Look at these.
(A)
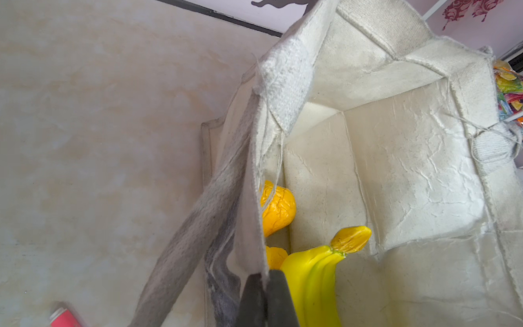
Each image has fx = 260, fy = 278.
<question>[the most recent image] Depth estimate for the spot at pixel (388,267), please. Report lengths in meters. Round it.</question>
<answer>0.32 m</answer>
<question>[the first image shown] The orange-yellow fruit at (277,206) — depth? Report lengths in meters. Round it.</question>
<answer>0.34 m</answer>
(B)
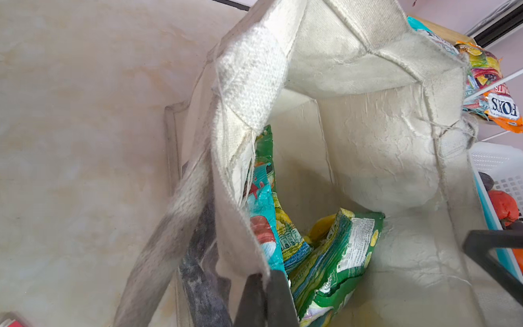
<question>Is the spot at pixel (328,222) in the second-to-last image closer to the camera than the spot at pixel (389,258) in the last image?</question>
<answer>nope</answer>
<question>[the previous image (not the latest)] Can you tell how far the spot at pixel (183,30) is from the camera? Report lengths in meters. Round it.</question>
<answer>0.46 m</answer>
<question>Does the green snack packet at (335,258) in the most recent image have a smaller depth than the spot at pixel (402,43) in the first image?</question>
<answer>nope</answer>
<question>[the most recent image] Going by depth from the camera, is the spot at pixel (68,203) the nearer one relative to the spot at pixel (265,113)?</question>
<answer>nope</answer>
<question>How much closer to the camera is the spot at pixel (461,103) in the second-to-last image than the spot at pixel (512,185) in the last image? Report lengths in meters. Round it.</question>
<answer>0.37 m</answer>
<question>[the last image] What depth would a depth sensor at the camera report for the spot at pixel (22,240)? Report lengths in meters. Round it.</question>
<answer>0.27 m</answer>
